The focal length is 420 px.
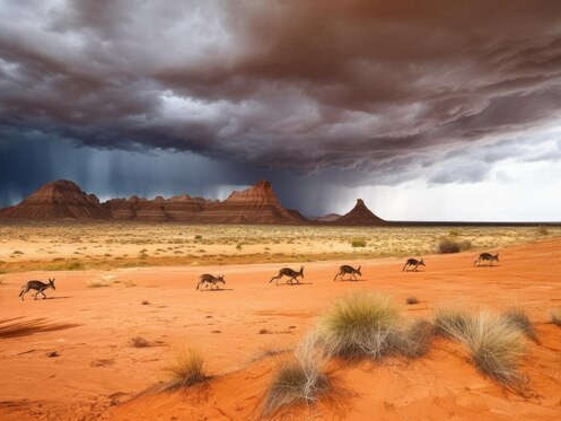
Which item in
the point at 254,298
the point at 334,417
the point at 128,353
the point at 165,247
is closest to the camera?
the point at 334,417

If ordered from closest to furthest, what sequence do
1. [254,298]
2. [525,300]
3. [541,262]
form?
[525,300]
[254,298]
[541,262]

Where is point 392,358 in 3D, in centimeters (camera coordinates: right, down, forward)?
(146, 194, 549)

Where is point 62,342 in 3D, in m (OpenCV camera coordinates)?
(-4.37, 2.65, 8.59)

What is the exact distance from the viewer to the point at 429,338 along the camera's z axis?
605 cm

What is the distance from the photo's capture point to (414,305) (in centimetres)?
1114

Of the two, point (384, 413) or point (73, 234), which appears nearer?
point (384, 413)

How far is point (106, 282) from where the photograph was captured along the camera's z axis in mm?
19915

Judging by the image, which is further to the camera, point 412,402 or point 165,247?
point 165,247

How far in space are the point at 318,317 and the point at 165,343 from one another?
3.52 m

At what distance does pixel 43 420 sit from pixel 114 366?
78.4 inches

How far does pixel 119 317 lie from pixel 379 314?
802 cm

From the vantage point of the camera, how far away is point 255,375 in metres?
5.72

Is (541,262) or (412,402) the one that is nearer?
(412,402)

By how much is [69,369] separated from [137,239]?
2398 inches

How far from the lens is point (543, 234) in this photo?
53091 millimetres

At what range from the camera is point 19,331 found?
9.98m

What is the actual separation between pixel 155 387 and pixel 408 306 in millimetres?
7232

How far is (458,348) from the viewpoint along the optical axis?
19.0 ft

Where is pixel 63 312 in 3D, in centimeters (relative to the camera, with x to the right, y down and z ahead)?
(-634, 299, 1255)

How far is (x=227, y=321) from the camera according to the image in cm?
1076

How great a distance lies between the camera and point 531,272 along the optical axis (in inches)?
643

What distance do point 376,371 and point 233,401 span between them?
5.96ft
